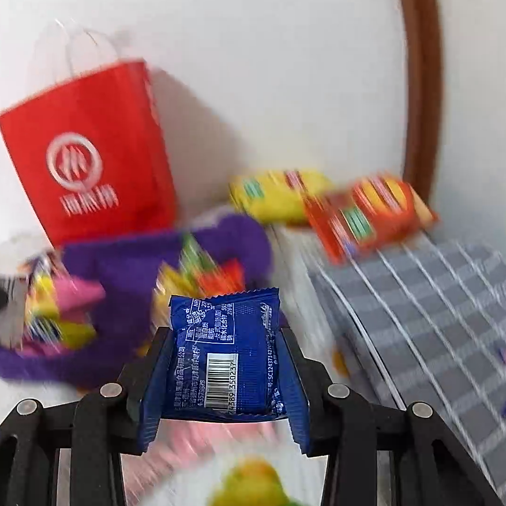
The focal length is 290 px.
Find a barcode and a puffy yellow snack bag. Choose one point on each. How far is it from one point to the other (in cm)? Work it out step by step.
Barcode: pixel (221, 383), depth ≈ 10.1 cm
Puffy yellow snack bag: pixel (272, 193), depth ≈ 41.9 cm
Gap across the image ≈ 16.2 cm
Depth gap = 41.9 - 10.1 = 31.8 cm
Total distance = √(gap across the image² + depth gap²) = √(16.2² + 31.8²) = 35.7 cm
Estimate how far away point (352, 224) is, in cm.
33.4
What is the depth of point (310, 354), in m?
0.247
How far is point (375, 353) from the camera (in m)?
0.199
